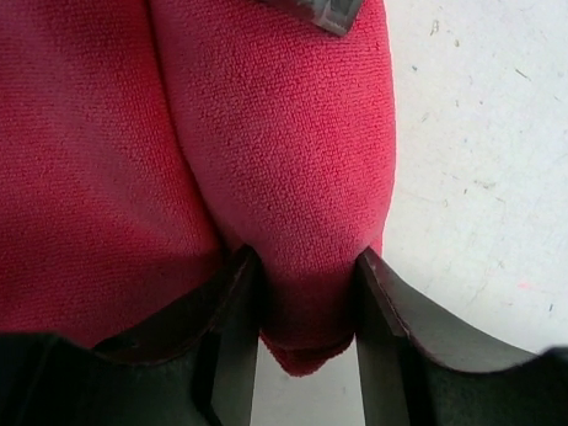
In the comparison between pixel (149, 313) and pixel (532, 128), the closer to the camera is pixel (149, 313).
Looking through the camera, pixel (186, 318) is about 9.0 centimeters away.
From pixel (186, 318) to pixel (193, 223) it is 5.0 centimeters.
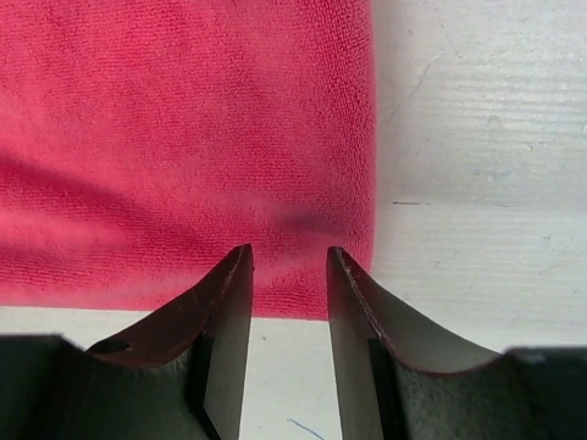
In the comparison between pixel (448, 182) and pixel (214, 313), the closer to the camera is pixel (214, 313).
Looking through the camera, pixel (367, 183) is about 16.2 centimeters away.
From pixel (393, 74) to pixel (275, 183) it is 5.3 centimeters.
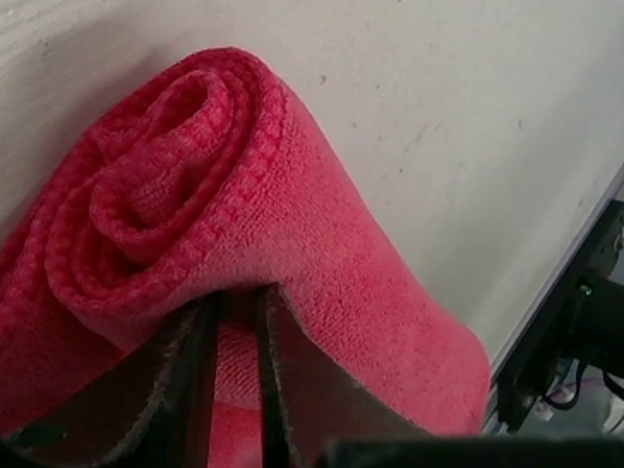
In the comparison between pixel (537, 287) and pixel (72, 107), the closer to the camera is pixel (72, 107).
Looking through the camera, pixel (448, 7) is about 24.4 centimeters away.
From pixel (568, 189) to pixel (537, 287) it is 6.9 centimeters.
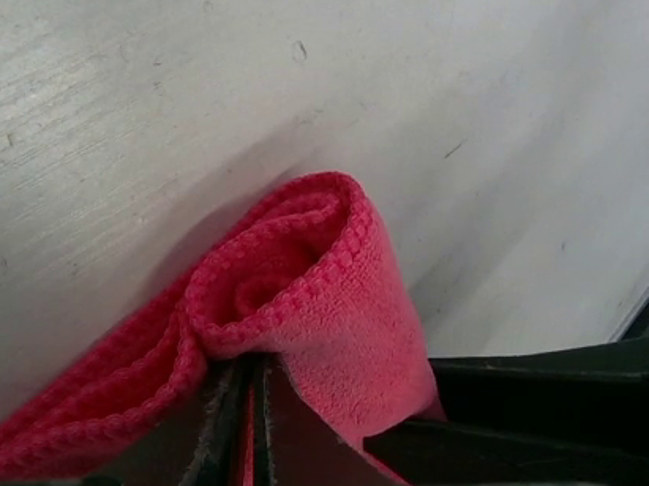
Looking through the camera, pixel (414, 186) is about 19.7 centimeters away.
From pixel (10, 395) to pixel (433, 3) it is 14.4 centimeters.
